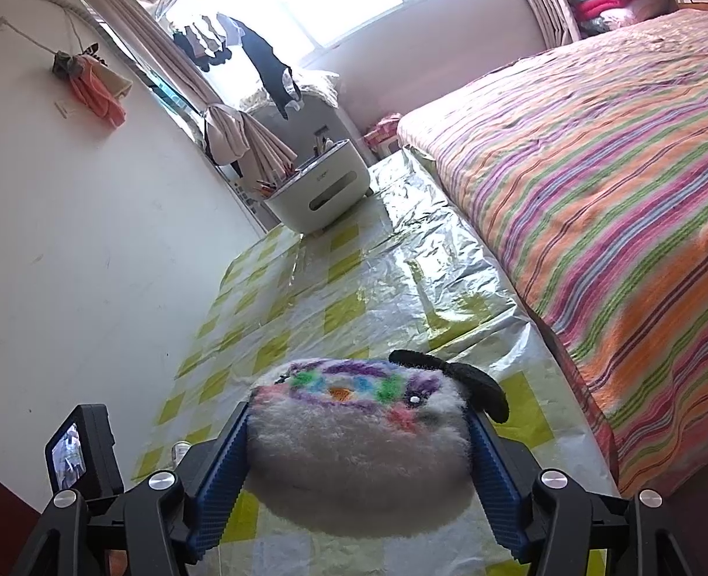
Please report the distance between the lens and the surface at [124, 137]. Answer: 104cm
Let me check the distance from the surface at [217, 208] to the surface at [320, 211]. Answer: 92cm
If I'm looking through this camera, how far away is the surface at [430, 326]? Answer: 30cm
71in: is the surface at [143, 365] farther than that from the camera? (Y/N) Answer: N
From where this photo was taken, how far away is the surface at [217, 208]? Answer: 142cm
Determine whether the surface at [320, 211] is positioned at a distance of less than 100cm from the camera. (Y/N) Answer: Y
